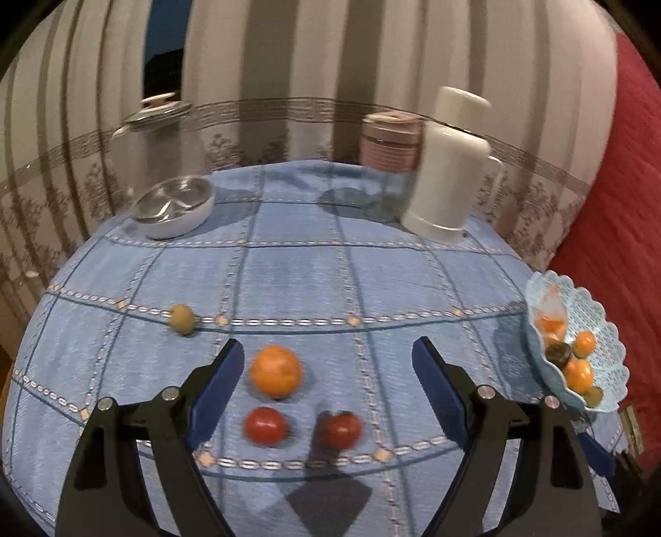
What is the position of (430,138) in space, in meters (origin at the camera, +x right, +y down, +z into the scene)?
(0.150, -0.195, 0.311)

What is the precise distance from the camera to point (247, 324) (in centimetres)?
22.8

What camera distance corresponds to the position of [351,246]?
0.34 m

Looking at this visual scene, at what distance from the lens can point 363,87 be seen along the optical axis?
1.374 feet

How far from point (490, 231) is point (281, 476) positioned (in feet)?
1.76

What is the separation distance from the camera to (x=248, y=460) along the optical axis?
0.445ft

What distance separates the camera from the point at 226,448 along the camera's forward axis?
0.459 feet

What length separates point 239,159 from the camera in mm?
499

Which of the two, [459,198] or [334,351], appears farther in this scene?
[459,198]

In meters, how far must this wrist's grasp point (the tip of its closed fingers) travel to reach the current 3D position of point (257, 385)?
0.08

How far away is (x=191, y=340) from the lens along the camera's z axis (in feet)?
0.67

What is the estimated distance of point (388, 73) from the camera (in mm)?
375

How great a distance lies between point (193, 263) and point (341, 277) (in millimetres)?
182

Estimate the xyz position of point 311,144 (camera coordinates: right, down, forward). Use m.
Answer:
(-0.031, -0.239, 0.434)

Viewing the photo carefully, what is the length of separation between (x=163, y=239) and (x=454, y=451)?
1.431 ft

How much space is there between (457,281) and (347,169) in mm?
293

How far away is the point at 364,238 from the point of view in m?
0.36

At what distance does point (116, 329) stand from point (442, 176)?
0.46 metres

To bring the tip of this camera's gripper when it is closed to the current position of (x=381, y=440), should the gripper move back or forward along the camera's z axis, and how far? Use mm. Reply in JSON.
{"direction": "forward", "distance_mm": 26}

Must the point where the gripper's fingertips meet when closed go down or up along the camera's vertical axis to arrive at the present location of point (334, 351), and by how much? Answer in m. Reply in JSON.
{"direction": "down", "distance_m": 0.035}

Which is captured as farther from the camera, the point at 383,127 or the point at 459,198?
the point at 459,198

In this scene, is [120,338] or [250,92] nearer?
[120,338]

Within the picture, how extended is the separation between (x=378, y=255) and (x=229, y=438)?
0.27 meters

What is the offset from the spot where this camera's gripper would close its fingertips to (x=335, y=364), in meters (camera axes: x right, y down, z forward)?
(0.007, 0.044, 0.078)

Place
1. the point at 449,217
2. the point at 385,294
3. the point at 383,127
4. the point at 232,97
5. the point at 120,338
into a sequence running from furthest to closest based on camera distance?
the point at 232,97 > the point at 449,217 > the point at 383,127 > the point at 385,294 > the point at 120,338

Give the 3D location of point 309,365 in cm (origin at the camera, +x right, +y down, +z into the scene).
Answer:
(-1.5, 7.9, 20.5)

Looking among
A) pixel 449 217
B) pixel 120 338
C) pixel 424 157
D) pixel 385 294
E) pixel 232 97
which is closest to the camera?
pixel 120 338
